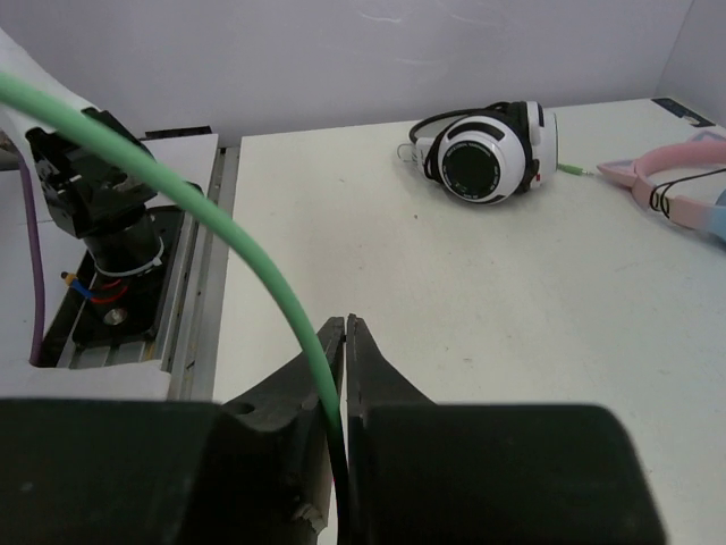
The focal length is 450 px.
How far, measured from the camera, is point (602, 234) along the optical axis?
470 millimetres

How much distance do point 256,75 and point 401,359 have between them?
0.488 meters

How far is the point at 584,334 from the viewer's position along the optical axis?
0.374 meters

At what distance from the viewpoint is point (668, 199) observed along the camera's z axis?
1.511ft

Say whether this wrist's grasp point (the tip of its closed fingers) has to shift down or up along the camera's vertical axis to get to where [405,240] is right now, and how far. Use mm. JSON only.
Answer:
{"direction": "up", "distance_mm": 58}

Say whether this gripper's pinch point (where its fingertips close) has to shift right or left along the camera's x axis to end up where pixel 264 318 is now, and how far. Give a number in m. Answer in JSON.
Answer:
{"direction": "left", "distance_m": 0.082}

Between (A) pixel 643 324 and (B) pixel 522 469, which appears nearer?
(B) pixel 522 469

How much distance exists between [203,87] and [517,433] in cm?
71.3

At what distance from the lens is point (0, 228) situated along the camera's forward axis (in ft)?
1.686

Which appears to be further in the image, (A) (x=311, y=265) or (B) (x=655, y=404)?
(A) (x=311, y=265)

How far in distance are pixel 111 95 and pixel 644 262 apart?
2.324 feet

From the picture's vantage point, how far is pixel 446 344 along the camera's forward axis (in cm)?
37.2

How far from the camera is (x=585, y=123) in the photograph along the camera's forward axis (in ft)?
2.172

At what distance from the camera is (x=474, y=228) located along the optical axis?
0.485 meters

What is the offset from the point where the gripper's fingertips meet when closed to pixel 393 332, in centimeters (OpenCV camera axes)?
(3.2, 2.9, 23.4)

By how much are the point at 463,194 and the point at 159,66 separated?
0.457m

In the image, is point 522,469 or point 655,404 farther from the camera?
point 655,404

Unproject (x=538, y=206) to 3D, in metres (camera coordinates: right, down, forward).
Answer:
(0.202, -0.084, 0.511)

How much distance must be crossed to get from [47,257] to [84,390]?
0.207 meters

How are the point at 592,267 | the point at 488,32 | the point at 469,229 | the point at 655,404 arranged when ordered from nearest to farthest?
1. the point at 655,404
2. the point at 592,267
3. the point at 469,229
4. the point at 488,32

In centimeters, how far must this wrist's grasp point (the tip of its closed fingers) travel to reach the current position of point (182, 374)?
26.3

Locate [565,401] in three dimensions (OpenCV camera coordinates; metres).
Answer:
(0.151, 0.091, 0.329)

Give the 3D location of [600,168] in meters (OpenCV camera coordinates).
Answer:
(0.288, -0.134, 0.535)

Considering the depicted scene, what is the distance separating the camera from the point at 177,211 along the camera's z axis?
0.510m

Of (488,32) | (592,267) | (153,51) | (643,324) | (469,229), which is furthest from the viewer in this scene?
(488,32)

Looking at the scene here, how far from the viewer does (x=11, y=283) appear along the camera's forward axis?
0.446m

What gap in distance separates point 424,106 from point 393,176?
207 mm
